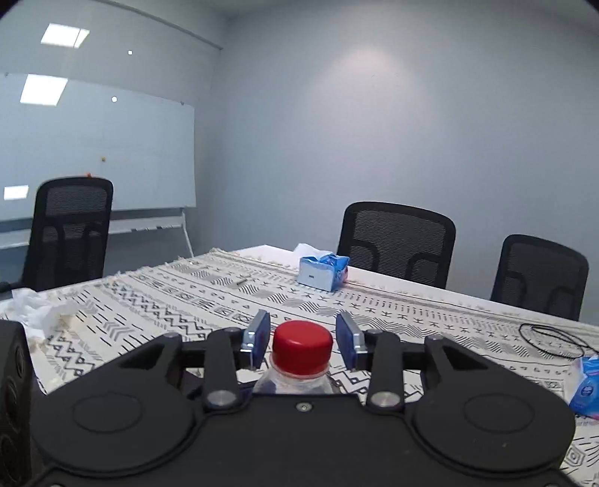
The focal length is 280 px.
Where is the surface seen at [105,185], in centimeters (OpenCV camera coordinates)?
(-67.1, -22.9, 75.0)

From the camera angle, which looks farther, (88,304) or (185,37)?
(185,37)

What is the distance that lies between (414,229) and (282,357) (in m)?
0.982

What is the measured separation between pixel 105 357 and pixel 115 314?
14.0 centimetres

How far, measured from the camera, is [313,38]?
1.688 metres

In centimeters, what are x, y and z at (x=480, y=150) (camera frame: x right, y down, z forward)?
(102.1, -60.0, 132.7)

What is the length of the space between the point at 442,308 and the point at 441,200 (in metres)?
1.016

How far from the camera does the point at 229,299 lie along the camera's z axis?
0.587 metres

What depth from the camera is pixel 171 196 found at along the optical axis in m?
1.898

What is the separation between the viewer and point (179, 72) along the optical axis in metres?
1.819

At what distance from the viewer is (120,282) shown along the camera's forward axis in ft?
1.831

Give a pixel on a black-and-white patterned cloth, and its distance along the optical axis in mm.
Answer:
(187, 299), 548 mm

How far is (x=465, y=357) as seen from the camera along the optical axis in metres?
0.073

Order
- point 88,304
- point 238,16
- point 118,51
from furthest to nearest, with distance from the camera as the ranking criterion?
point 238,16 > point 118,51 > point 88,304

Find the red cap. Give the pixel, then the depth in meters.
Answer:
(303, 347), 0.115 meters

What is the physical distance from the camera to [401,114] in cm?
151.7

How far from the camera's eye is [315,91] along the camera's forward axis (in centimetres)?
174.7

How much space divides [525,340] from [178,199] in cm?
217.1

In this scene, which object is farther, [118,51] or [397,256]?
[118,51]
